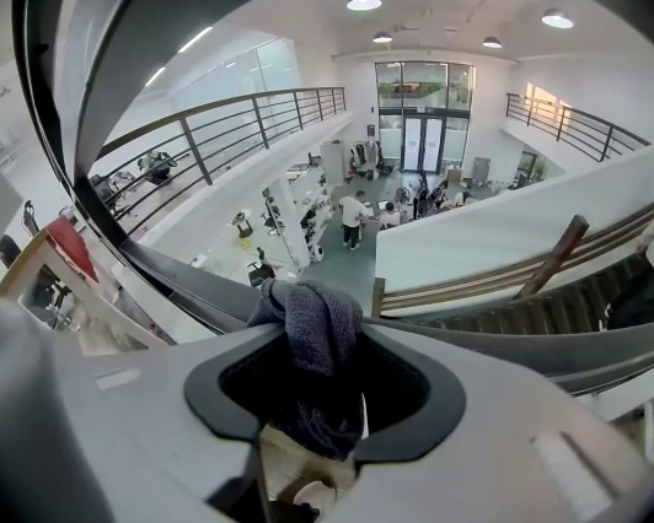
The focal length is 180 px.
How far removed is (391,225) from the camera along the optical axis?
353.6cm

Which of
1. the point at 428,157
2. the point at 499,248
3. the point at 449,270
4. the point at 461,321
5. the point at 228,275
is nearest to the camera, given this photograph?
the point at 499,248

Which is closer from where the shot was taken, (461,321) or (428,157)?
(461,321)

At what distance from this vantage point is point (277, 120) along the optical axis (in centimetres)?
284.3

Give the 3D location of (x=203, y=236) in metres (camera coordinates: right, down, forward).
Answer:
(-1.239, -0.229, 1.657)

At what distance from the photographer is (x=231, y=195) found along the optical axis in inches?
74.08

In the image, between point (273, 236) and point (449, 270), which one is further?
point (273, 236)

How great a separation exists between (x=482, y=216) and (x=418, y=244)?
25.96 inches

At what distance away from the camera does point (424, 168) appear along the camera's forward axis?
20.603 feet

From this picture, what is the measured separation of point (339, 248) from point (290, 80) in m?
4.19

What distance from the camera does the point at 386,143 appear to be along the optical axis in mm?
6026

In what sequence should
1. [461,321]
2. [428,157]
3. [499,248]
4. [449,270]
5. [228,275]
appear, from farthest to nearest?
[428,157]
[228,275]
[461,321]
[449,270]
[499,248]

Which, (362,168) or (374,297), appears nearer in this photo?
(374,297)

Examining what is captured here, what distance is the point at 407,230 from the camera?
1.69 metres

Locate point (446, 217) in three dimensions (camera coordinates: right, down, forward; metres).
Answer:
(1.065, -0.367, 1.446)

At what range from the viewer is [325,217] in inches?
199.46

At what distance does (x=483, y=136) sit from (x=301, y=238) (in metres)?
7.15

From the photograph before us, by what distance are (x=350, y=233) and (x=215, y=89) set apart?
5425 millimetres

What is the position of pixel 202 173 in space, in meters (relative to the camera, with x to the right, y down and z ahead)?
(-1.377, -0.929, 1.672)

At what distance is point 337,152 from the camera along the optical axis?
20.913 ft

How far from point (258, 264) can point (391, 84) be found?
23.620ft

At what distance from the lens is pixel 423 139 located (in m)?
5.50

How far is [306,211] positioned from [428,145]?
553.9 centimetres
